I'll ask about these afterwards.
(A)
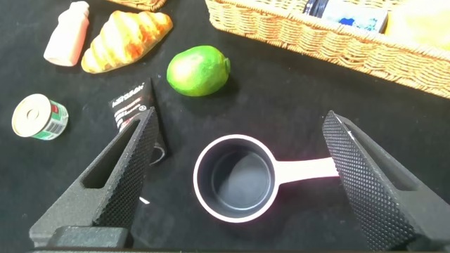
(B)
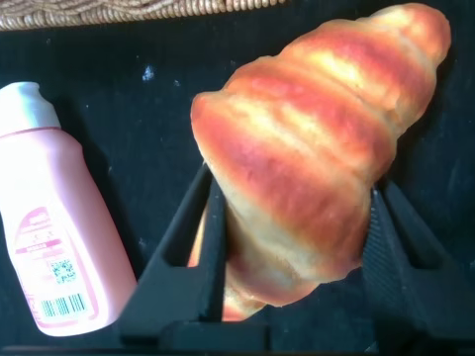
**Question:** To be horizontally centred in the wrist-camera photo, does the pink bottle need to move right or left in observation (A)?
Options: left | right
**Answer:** right

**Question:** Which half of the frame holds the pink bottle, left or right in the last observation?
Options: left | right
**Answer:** left

